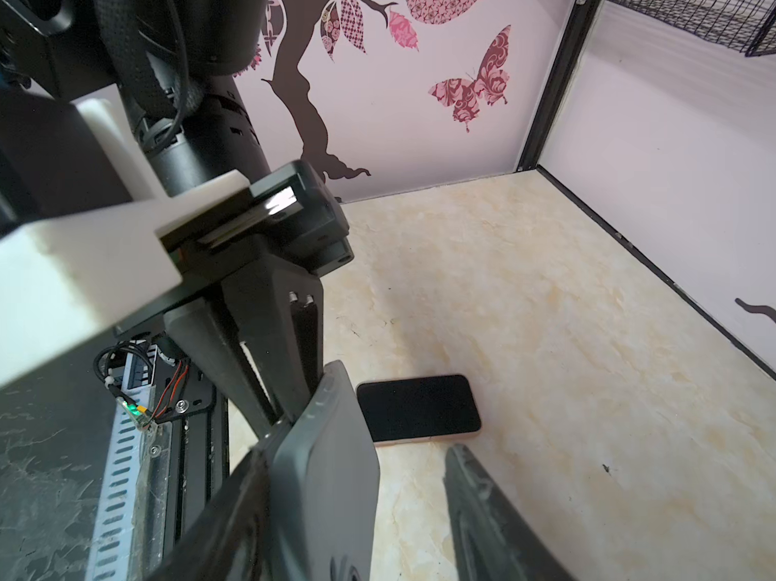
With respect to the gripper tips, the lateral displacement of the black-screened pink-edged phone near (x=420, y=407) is 83 millimetres to the right.
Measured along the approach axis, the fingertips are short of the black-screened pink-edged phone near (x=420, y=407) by 246 millimetres.
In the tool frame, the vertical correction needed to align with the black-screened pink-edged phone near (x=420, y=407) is 250 millimetres down.
